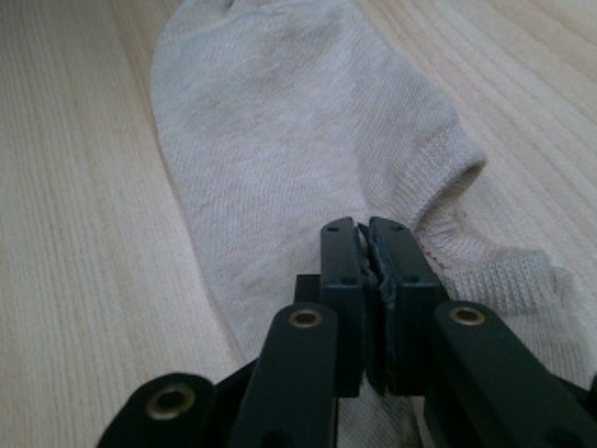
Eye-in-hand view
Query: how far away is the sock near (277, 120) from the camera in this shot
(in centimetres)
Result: 12.5
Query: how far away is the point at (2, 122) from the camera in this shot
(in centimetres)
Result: 16.9
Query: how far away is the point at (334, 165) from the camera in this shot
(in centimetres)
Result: 11.3
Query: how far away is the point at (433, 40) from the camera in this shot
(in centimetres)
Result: 13.7
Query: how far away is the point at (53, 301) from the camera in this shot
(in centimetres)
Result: 13.4
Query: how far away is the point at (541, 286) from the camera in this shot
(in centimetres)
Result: 8.5
